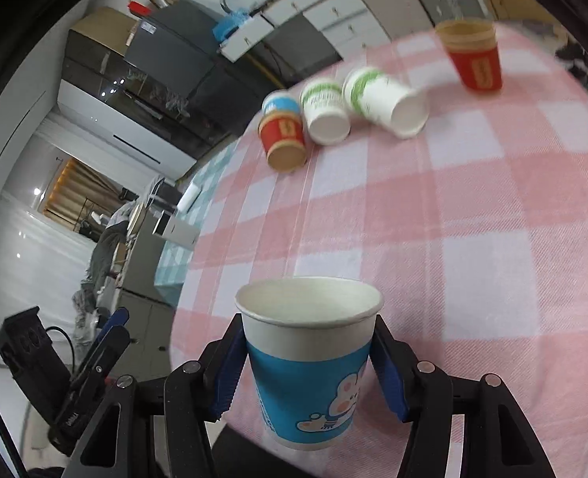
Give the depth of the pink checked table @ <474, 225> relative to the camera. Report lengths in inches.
about 6.0 inches
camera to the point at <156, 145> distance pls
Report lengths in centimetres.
about 251.6 centimetres
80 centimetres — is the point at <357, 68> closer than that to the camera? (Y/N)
Y
